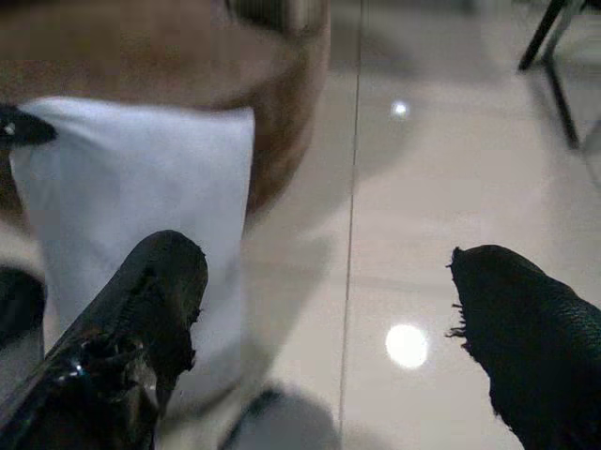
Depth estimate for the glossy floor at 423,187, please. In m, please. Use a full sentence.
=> From the viewpoint of this photo, the glossy floor at 423,187 is 0.862 meters away.
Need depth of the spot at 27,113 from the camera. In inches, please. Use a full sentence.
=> The camera sees the spot at 27,113 at a depth of 13.5 inches.
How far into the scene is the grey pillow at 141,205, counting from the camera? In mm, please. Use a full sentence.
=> The camera sees the grey pillow at 141,205 at a depth of 403 millimeters.
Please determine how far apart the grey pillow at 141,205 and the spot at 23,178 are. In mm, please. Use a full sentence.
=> The spot at 23,178 lies at a distance from the grey pillow at 141,205 of about 110 millimeters.
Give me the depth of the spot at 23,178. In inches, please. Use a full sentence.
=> The spot at 23,178 sits 14.8 inches from the camera.
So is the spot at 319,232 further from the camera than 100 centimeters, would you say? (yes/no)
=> no
